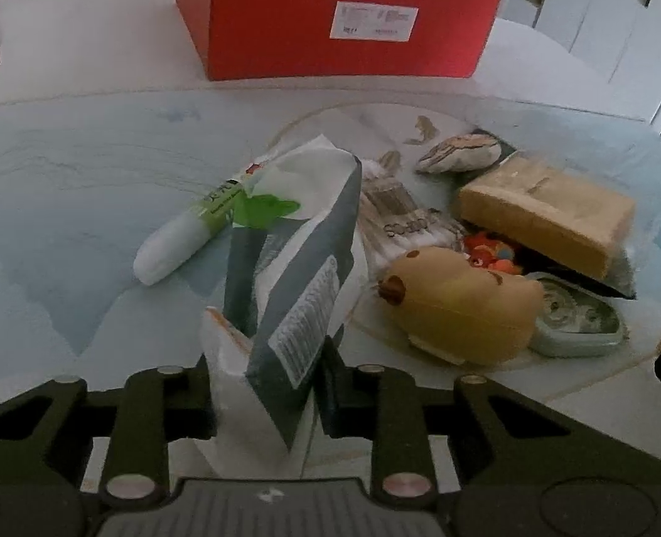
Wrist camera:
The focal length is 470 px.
Looking through the camera, the tan plush toy at <463, 313> is about 8 inches away.
Given the surface at <638, 377> and the open red box at <338, 12>, the farther one from the lens is the open red box at <338, 12>.
Measured from the camera, the white tube at <193, 232> is 9 inches away.
The wrapped brown block at <545, 213> lies at roughly 10 inches from the camera.
The camera is separated from the surface at <19, 17> by 16 inches.
Measured from the camera, the surface at <532, 306> is 8 inches away.
Taking the surface at <46, 502> as the reference, the surface at <439, 260> is farther away by 6 inches.
The camera sees the surface at <563, 410> at a depth of 9 inches.
